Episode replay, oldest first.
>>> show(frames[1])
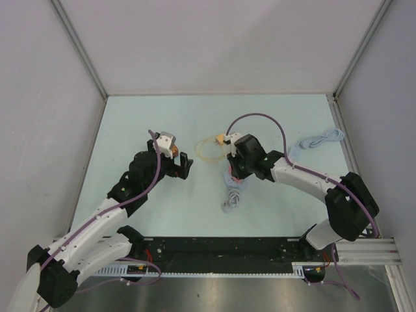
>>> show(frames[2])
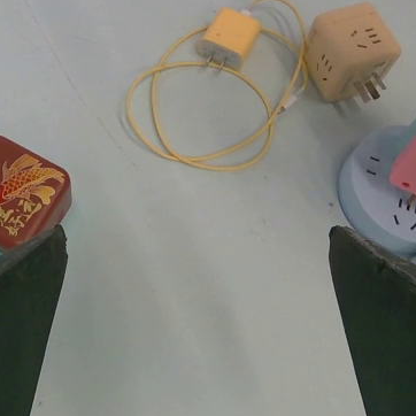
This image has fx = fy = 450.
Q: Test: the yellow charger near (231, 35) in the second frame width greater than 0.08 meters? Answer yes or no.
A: No
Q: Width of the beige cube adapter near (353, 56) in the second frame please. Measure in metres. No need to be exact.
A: About 0.08 meters
